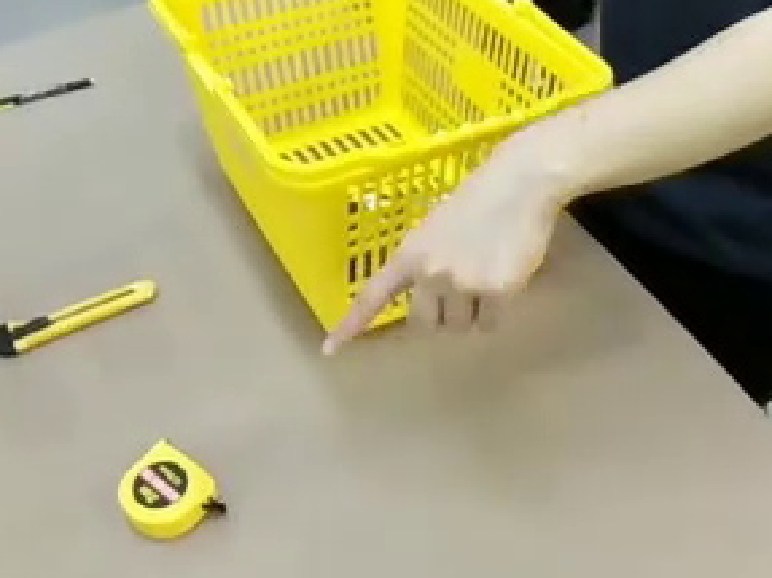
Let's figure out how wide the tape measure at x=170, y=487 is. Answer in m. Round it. Around 0.06 m across.
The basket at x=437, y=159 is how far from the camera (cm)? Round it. Maybe 61 cm.
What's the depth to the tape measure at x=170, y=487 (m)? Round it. About 0.64 m from the camera.
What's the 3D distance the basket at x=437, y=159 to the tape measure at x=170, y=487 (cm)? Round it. Estimated: 28 cm.
